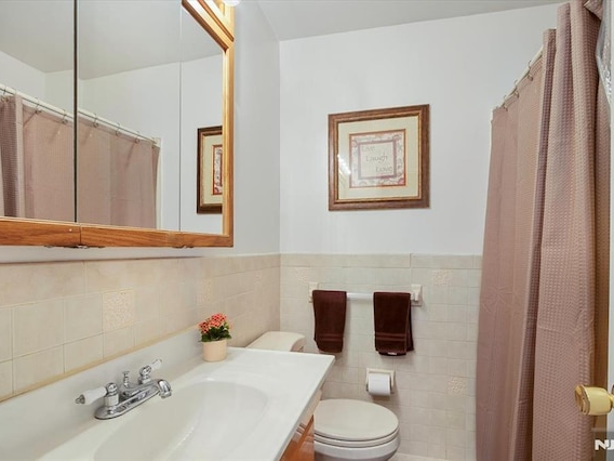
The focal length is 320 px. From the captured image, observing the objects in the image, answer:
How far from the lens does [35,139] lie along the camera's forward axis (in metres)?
0.67

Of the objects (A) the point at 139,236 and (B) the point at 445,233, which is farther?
(B) the point at 445,233

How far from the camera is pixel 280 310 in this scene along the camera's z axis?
2011mm

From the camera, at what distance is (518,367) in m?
1.12

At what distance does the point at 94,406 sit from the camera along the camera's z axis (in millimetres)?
771

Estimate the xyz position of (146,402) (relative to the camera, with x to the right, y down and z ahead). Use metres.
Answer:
(-0.41, 0.44, 0.83)

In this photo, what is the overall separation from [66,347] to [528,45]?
7.75 feet

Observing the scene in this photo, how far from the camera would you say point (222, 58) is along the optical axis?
52.7 inches

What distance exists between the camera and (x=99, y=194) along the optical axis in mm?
802

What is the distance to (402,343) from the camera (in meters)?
1.75

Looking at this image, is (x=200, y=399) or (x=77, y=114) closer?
(x=77, y=114)

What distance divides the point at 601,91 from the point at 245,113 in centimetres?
134

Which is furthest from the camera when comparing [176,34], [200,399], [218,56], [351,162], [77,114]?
[351,162]

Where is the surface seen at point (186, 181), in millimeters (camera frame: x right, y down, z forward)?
(-424, -174, 1144)

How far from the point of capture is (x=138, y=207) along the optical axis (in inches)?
36.4

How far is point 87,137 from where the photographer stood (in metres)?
0.78

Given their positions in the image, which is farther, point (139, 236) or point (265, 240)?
point (265, 240)

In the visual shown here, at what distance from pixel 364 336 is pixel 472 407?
68cm

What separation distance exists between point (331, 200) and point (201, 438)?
54.4 inches

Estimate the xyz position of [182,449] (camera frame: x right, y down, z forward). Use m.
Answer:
(-0.32, 0.56, 0.83)

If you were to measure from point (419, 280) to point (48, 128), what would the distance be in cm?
171

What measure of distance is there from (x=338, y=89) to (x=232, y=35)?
2.55 ft

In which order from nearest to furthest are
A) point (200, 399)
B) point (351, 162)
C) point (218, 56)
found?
1. point (200, 399)
2. point (218, 56)
3. point (351, 162)
